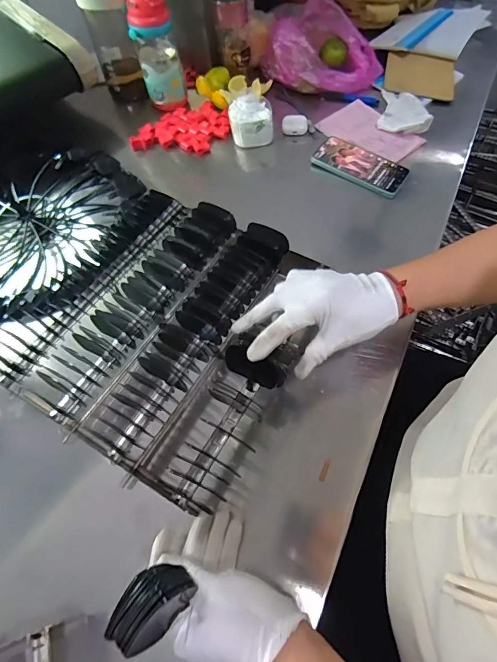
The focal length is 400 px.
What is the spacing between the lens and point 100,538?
470 mm

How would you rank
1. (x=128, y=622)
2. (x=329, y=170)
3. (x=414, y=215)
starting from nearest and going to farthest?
(x=128, y=622) → (x=329, y=170) → (x=414, y=215)

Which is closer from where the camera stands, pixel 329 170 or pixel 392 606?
pixel 392 606

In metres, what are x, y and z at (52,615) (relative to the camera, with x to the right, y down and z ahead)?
(-0.176, 0.255, 0.419)

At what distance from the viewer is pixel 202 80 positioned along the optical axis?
0.714 m

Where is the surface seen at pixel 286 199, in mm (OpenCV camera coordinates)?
(96, -322, 905)

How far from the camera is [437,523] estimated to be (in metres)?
0.264

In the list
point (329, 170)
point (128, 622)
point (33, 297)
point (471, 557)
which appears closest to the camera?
point (471, 557)

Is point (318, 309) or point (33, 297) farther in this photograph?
point (33, 297)

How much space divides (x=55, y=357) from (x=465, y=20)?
1083 mm

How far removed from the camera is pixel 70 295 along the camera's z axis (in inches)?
23.15

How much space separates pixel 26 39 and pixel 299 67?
0.484 m

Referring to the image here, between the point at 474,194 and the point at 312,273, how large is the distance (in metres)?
1.020

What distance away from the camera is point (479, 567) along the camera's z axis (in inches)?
8.58

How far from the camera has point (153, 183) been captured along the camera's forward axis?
932 mm

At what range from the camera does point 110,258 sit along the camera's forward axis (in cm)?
61.3

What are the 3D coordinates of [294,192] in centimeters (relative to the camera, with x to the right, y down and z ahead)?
(10.7, -32.0, 85.2)

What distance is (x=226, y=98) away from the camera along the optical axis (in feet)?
2.373

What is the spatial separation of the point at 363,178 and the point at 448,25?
56.0 centimetres

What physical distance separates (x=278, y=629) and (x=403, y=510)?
0.431 feet

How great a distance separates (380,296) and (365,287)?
0.017 m

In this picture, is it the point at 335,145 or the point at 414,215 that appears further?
the point at 414,215

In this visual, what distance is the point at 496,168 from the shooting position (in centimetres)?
109.6
